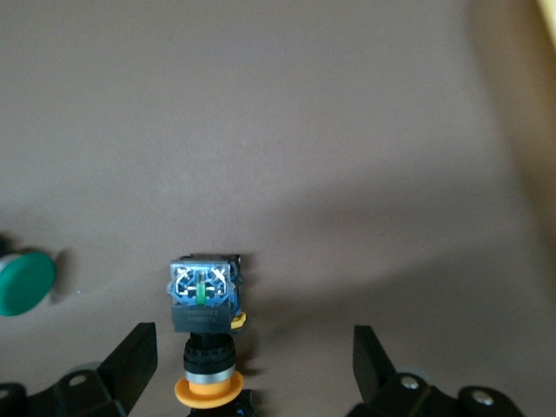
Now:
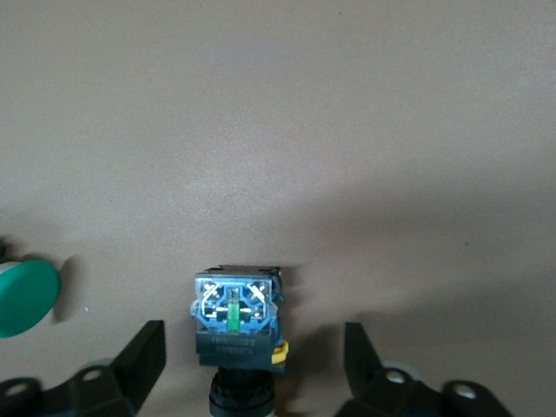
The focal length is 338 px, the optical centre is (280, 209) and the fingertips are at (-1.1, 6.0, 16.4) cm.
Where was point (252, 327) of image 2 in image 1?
[215, 301]
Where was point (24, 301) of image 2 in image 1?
[27, 286]
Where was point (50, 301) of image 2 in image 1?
[48, 286]
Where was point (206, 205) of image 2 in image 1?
[178, 205]
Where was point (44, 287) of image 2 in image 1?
[42, 275]
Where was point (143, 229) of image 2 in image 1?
[126, 225]
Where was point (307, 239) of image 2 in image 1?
[261, 232]
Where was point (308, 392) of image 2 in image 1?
[263, 352]
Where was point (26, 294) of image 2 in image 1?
[28, 281]
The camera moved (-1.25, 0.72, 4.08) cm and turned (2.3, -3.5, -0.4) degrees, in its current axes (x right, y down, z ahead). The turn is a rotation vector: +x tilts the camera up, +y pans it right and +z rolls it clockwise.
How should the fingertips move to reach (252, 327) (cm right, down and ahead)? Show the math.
Same point in image 1: (215, 301)
Lens distortion: small
With the camera's turn undone = (215, 301) rotated by (-2.3, 3.5, 0.4) degrees = (235, 314)
Shift in x = 235 - 252 = -17 px
Pixels from centre = 235 - 280 = -45 px
Depth = (focal length * move right - pixels from centre * move ahead) / shift = (338 * (-1.25) - (-45) * 4.08) / (-17) = (-422.5 - (-183.6)) / (-17) = -238.9 / (-17) = 14.1 cm
Right of the camera = (x - centre x) * depth / focal length = (252 - 280) * 14.1 / 338 = -1.2 cm
Down from the camera = (y - centre y) * depth / focal length = (327 - 209) * 14.1 / 338 = 4.9 cm
Offset = (right, down, depth) - fingertips = (-1.2, 4.9, 14.1) - (-1.1, 6.0, 16.4) = (-0.1, -1.1, -2.3) cm
Is that point where the fingertips would close? maybe
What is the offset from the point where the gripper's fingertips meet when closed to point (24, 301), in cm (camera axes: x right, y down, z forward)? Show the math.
Same point in image 1: (27, 286)
Lens distortion: small
With the camera's turn undone = (27, 286) rotated by (-2.3, 3.5, 0.4) degrees = (55, 295)
Shift in x = 55 - 24 = 31 px
Pixels from centre = 55 - 280 = -225 px
Depth = (focal length * move right - pixels from centre * move ahead) / shift = (338 * (-1.25) - (-225) * 4.08) / 31 = (-422.5 - (-918)) / 31 = 495.5 / 31 = 16.0 cm
Right of the camera ≈ -12.3 cm
Down from the camera ≈ 4.4 cm
Offset = (right, down, depth) - fingertips = (-12.3, 4.4, 16.0) - (-1.1, 6.0, 16.4) = (-11.2, -1.6, -0.4) cm
Is that point where the fingertips would close? no
